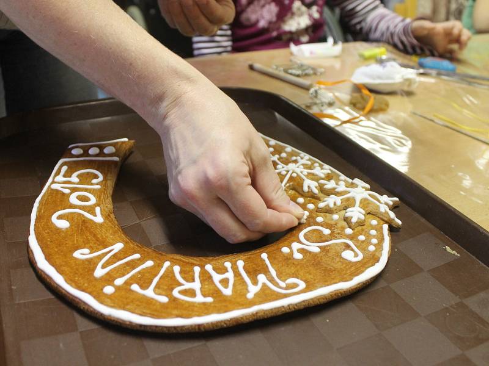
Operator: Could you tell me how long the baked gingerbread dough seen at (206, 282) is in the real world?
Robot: about 28.0 centimetres
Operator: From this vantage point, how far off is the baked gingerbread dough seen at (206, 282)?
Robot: about 54.7 centimetres
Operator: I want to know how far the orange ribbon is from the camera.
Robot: about 83.4 centimetres
